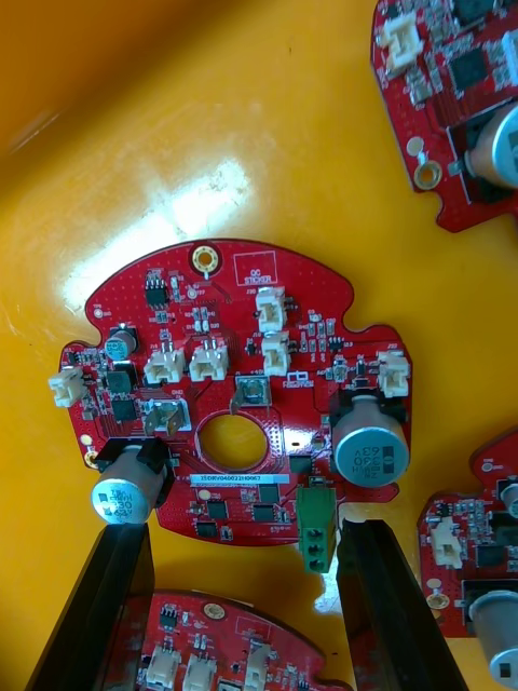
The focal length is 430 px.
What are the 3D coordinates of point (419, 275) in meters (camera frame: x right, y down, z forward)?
(0.042, -0.015, 0.105)

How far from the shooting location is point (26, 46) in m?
0.10

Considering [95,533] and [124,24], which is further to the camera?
[95,533]

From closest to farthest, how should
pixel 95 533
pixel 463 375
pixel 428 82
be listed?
pixel 428 82, pixel 463 375, pixel 95 533

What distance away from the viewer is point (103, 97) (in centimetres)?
10.7

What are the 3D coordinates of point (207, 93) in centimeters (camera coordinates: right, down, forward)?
(-1.0, -5.9, 10.3)

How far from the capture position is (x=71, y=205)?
4.51 inches

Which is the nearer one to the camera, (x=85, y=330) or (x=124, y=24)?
(x=124, y=24)

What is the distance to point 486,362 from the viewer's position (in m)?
0.11

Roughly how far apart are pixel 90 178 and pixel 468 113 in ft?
0.30

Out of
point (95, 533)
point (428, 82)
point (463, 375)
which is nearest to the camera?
point (428, 82)

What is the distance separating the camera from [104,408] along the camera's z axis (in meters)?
0.12

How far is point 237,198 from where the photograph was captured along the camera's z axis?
0.11 metres

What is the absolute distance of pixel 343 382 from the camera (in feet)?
0.34

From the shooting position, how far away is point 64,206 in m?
0.12

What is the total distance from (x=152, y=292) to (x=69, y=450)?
0.07 m

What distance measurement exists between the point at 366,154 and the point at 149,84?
0.185ft

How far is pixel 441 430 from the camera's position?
0.369 ft

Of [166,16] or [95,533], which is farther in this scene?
[95,533]

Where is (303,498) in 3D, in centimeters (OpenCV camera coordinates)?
(1.5, 4.3, 11.2)

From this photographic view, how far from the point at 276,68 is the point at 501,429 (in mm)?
107

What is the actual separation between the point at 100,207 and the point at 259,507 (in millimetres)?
94

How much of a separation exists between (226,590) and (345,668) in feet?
0.15
